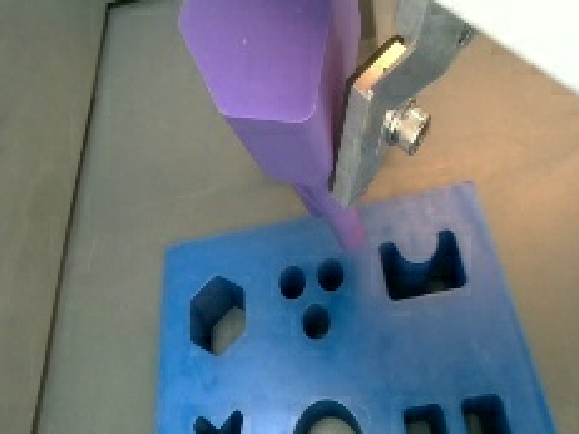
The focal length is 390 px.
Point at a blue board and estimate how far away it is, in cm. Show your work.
Pixel: (419, 332)
Edges: (161, 349), (527, 349)
Span in pixels = 527 - 161 = 366 px
Physical span ≈ 22.9 cm
Distance = focal length · physical span / span in pixels = 390 · 22.9 / 366 = 24.4 cm
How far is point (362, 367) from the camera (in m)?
0.241
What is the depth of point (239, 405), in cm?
24.6
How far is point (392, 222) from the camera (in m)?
0.275
